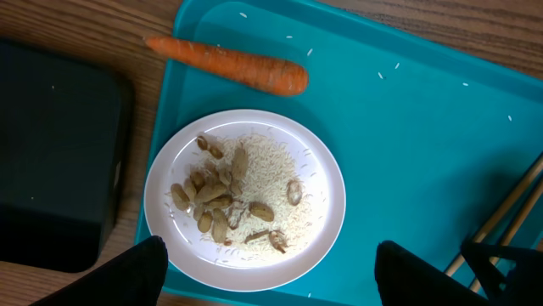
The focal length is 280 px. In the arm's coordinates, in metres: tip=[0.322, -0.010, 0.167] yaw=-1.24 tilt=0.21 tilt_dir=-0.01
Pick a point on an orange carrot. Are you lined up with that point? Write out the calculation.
Orange carrot: pixel (230, 66)
Spot straight below the gripper: (258, 144)
Error right in the image ≈ -0.022 m
Error up in the image ≈ 0.067 m
Image right, in the arm's axes = (cos(yaw), sin(yaw)) = (cos(-1.24), sin(-1.24)) = (0.325, -0.946)
Image up, in the arm's axes = (-sin(yaw), cos(yaw)) = (0.946, 0.325)
Move = error right × image right + error up × image up = -0.022 × (0.325, -0.946) + 0.067 × (0.946, 0.325) = (0.056, 0.043) m
New position = tip + move = (0.322, -0.010) + (0.056, 0.043) = (0.378, 0.033) m
Length of the move = √(0.056² + 0.043²) = 0.071 m
Lined up (within 0.02 m)? 0.071 ≥ 0.02, so no
